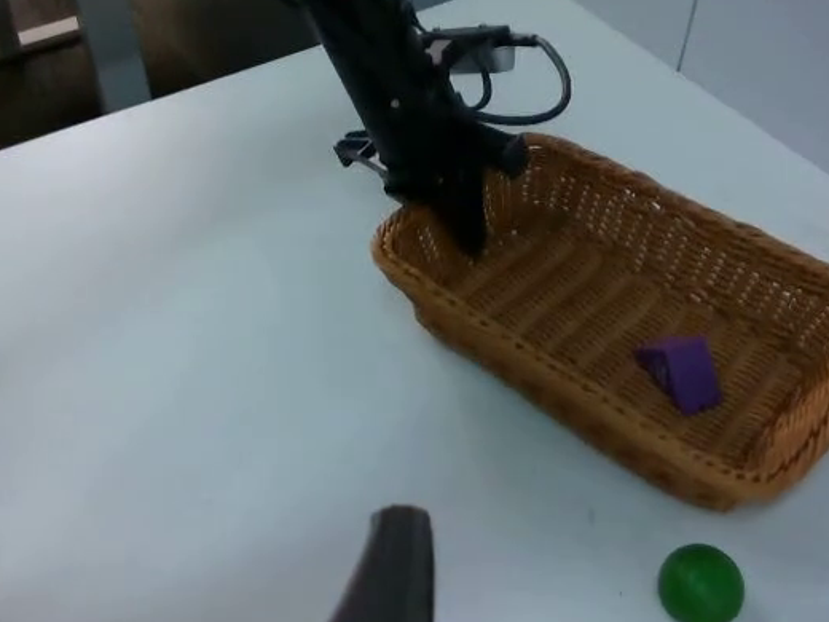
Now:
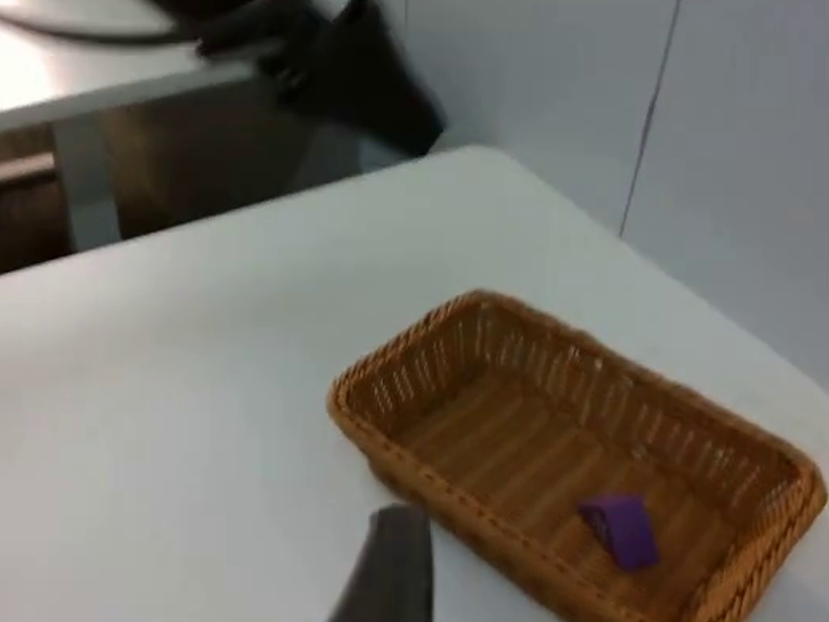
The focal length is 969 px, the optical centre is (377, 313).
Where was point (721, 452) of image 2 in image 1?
[788, 292]
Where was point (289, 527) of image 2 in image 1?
[339, 381]
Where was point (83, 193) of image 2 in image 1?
[110, 54]
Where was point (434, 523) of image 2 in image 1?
[487, 374]
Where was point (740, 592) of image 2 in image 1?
[814, 433]
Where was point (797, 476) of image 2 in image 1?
out of view
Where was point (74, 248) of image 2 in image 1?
[104, 110]
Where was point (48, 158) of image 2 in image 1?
[72, 21]
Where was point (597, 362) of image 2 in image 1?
[654, 204]
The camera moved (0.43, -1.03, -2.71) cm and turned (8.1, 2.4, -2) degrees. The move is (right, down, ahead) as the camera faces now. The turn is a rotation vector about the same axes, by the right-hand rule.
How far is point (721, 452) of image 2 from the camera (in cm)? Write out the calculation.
In image 1: (788, 292)
Lens distortion: small
Without the rotation = (788, 292) rotated by (-8.1, -2.4, 2) degrees = (742, 442)
Disparity in x = 742 - 721 = 21 px
Pixels from centre = 742 - 377 = 365 px
Depth = (focal length * move right - pixels from centre * move ahead) / disparity = (969 * 0.43 - 365 * (-2.71)) / 21 = (416.67 - (-989.15)) / 21 = 1405.82 / 21 = 66.9 cm
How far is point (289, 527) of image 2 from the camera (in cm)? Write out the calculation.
In image 1: (339, 381)
Lens distortion: small
Without the rotation = (339, 381) rotated by (-8.1, -2.4, 2) degrees = (292, 519)
Disparity in y = 519 - 527 = -8 px, too small to triangulate
Estimated depth: about 66.8 cm
